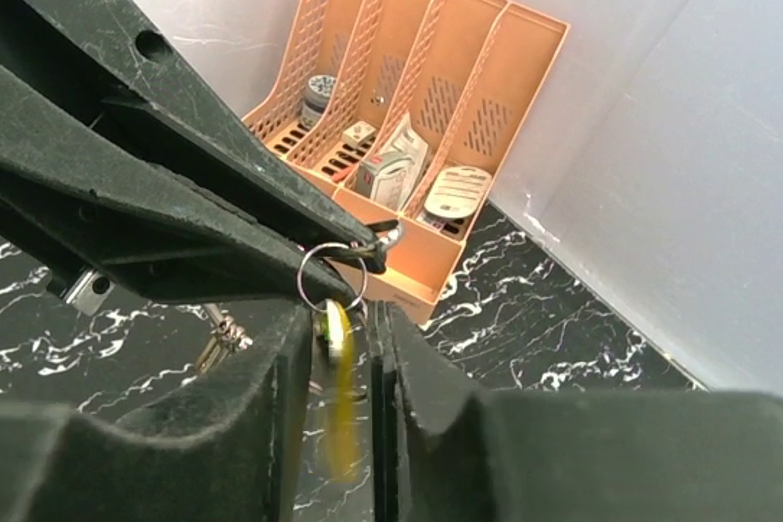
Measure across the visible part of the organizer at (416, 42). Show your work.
Real size ≈ 35.3 cm
Edge pixels: (280, 71), (495, 174)
Apparent size = sqrt((495 - 280)^2 + (174 - 71)^2) = 238 px
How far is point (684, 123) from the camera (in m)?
0.662
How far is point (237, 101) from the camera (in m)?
0.871
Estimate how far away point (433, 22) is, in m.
0.734
